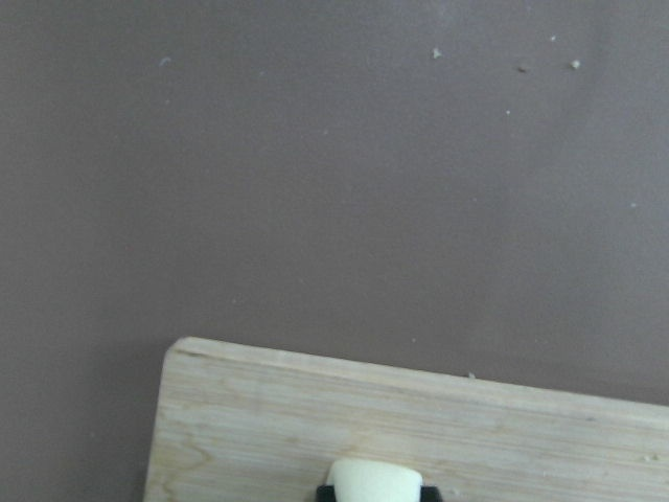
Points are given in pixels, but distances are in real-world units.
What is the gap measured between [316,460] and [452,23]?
15.9 centimetres

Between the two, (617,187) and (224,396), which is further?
(617,187)

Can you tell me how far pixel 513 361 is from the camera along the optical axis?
18.1cm

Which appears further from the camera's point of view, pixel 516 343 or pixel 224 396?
pixel 516 343

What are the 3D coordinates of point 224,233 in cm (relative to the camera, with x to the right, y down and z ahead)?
(-4.0, -0.6, 17.5)

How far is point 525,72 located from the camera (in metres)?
0.18

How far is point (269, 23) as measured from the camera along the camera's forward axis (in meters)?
0.17

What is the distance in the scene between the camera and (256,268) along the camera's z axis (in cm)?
17.6

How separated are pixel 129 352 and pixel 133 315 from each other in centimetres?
1.4

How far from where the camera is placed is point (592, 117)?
0.585 ft

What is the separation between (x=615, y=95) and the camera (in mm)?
178

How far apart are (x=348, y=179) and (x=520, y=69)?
0.07 m

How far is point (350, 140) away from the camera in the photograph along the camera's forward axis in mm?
175

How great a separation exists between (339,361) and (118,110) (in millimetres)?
118

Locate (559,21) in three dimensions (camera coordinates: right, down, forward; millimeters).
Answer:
(82, -83, 176)

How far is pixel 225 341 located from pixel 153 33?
0.11 metres

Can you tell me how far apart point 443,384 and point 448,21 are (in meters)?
0.13

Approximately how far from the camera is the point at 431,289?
0.587 ft

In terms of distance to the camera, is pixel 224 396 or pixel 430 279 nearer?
pixel 224 396

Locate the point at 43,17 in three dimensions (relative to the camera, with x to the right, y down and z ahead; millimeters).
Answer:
(-102, -81, 168)

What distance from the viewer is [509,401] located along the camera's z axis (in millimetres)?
163
